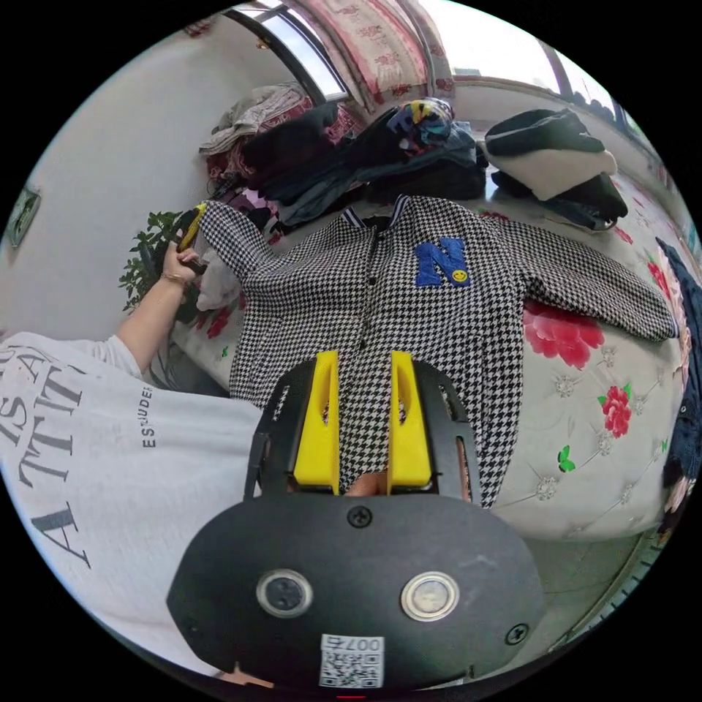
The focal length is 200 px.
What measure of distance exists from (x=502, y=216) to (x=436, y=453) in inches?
21.85

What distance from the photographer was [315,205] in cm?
57.0

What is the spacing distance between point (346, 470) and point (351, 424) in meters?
0.064

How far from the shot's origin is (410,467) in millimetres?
60

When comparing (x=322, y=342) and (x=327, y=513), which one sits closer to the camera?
(x=327, y=513)

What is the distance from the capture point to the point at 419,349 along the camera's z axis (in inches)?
11.28

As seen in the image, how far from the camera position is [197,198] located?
0.738 metres

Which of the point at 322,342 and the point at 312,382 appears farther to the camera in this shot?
the point at 322,342

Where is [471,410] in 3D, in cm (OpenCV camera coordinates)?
(14.8, 6.6, 22.3)

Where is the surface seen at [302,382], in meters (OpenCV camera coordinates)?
(-0.023, 0.012, 0.095)

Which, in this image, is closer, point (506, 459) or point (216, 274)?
point (506, 459)

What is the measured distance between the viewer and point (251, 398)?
0.371 meters

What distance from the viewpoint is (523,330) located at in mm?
242

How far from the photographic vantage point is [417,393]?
0.087 m

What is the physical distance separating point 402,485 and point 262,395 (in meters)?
0.355

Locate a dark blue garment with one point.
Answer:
[694,365]

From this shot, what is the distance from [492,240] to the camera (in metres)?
0.286

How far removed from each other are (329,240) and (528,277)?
440mm
